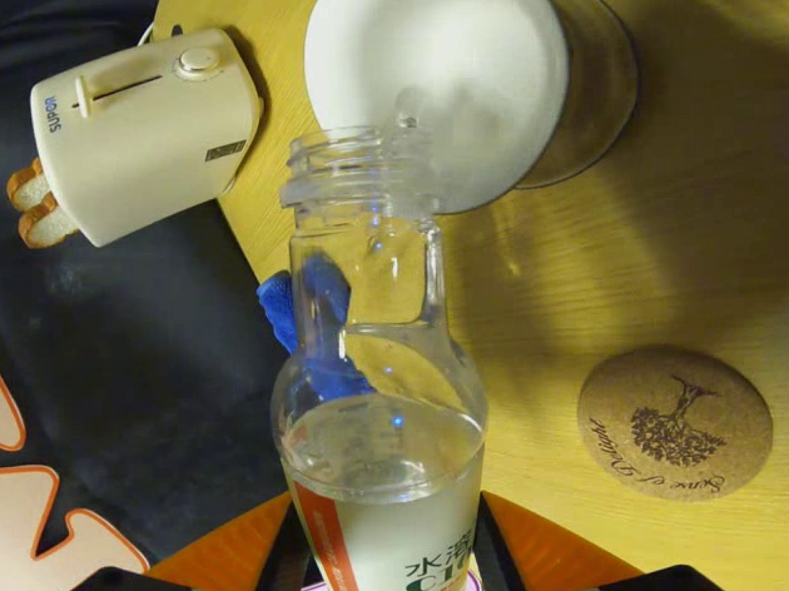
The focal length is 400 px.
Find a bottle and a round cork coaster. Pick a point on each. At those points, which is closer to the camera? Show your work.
Bottle: pixel (378, 405), depth ≈ 8.8 cm
Round cork coaster: pixel (674, 413), depth ≈ 12.3 cm
Compare the depths: 8.8 < 12.3
Closer: bottle
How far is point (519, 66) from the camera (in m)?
0.07
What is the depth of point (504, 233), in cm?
15.9
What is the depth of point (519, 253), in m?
0.16
